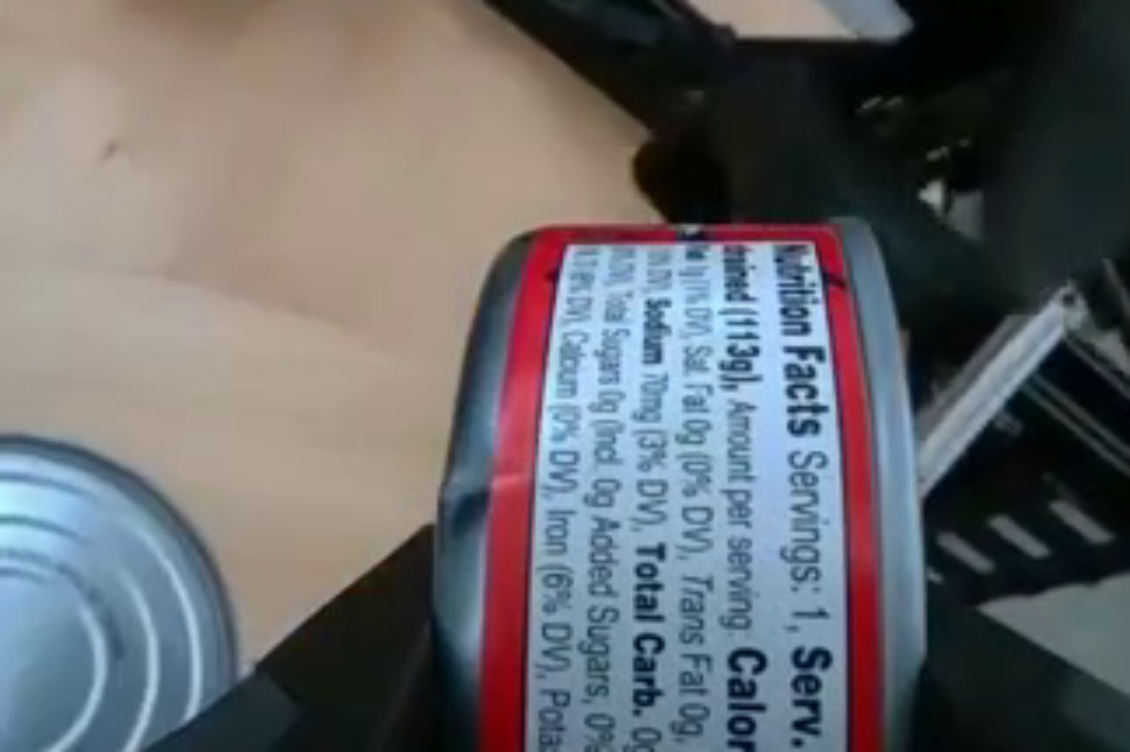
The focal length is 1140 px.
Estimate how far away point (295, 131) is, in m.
0.475
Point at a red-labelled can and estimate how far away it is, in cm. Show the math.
Location: (683, 571)
Edges: (439, 623), (922, 617)
Span in the image = sqrt((922 - 439)**2 + (623 - 617)**2) = 483 px
Real span ~ 3.4 cm
Depth = focal length * real span / span in the image = 1140 * 3.4 / 483 = 8.0 cm
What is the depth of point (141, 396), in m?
0.256
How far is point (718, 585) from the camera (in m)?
0.078
